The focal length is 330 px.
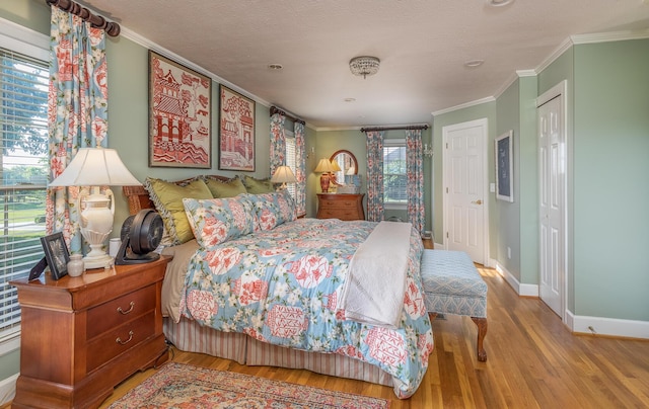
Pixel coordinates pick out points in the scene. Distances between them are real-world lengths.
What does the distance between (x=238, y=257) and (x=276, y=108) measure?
3153 mm

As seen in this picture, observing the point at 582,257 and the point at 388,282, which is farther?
the point at 582,257

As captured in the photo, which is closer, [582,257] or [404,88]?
[582,257]

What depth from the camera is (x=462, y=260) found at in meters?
2.72

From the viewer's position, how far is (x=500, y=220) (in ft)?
14.3

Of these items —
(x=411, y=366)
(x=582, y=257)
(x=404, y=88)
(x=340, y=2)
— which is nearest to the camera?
(x=411, y=366)

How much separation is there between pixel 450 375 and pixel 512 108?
3.11 m

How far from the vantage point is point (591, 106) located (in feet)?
8.74

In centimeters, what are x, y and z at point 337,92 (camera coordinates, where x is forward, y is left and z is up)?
(429, -17, 147)

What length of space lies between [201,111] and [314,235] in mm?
1784

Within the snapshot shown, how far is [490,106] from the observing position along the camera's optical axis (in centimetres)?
464

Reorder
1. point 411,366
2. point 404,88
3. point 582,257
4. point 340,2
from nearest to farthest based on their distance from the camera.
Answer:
point 411,366
point 340,2
point 582,257
point 404,88

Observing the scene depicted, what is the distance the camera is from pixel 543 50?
2.92 metres

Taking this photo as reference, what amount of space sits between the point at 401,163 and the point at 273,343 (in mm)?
5582

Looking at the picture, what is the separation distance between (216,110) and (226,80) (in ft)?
1.28

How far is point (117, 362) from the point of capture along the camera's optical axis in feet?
6.14

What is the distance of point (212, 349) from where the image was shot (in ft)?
7.74

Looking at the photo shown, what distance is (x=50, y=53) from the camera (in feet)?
6.71

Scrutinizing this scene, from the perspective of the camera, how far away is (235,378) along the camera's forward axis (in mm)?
2088

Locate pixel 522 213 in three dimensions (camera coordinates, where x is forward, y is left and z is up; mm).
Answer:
(3566, -2158, -94)

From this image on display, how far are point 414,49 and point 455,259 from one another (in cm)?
187

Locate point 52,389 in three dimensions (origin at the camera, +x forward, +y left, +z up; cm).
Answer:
(165, 137, -93)
